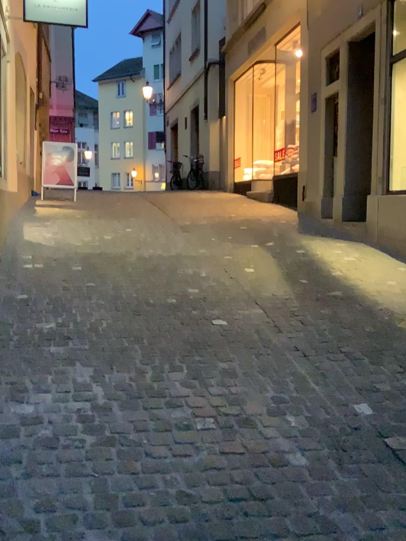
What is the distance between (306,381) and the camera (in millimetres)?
3323

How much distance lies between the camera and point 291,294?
16.2 ft

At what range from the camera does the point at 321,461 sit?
253 centimetres

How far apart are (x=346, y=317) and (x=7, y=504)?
114 inches

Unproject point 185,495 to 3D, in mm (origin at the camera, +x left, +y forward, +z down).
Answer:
(62, 2233, 810)

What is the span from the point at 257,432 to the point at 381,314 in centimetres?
208

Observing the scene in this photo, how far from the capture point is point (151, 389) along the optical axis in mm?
3095

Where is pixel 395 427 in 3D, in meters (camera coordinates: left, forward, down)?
(-0.89, 2.85, 0.73)

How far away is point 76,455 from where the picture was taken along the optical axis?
246cm

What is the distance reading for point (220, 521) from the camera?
6.86 feet

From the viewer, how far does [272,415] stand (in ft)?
9.52

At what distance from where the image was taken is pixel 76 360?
3418mm

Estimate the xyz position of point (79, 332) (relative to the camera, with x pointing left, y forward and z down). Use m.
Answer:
(0.78, 3.88, 0.39)

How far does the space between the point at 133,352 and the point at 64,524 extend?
1585 millimetres

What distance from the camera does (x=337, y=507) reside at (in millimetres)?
2225
